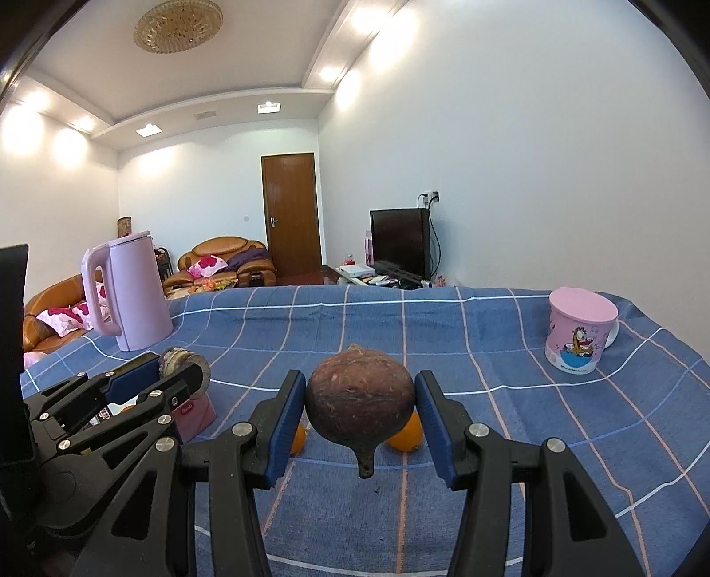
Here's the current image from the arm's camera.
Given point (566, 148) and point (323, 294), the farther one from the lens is point (566, 148).
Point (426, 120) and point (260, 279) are 8.4 feet apart.
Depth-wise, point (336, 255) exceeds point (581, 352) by 11.9 feet.
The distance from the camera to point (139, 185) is 9.9 feet.
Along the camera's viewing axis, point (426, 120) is 4.8 feet out.
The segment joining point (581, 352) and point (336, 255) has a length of 12.3 feet.
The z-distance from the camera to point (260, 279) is 10.5 feet.
